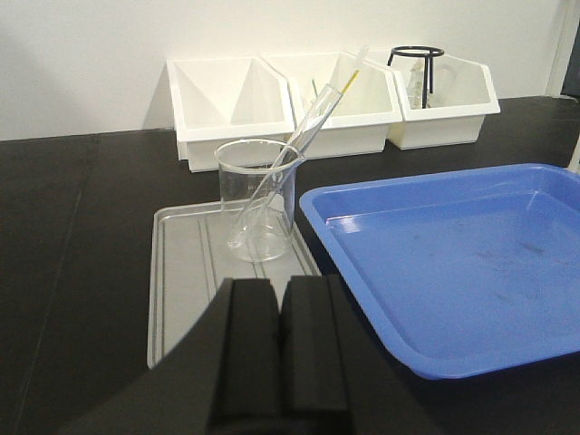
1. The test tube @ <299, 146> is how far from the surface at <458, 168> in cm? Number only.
31.1
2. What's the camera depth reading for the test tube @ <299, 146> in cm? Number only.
40.6
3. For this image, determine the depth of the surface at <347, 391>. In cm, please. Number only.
7.4
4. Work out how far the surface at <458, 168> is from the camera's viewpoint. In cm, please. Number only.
61.8
